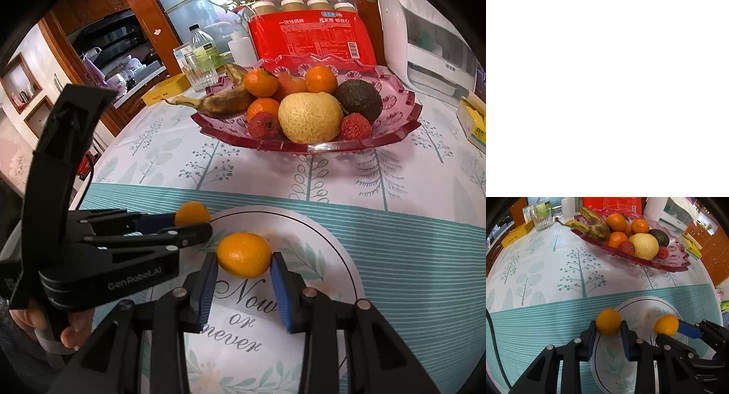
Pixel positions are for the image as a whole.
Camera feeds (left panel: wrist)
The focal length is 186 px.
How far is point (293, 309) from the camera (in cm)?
7.1
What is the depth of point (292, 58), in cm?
23.6
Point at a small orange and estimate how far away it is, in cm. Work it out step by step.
Pixel: (244, 255)
Opposite edges: (215, 250), (270, 259)
Size in pixels = sqrt((270 - 215)^2 + (259 - 250)^2) = 56 px
True size ≈ 3.6 cm
Distance from the camera = focal length * true size / size in pixels = 186 * 3.6 / 56 = 12.0 cm
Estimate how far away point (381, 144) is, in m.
0.095
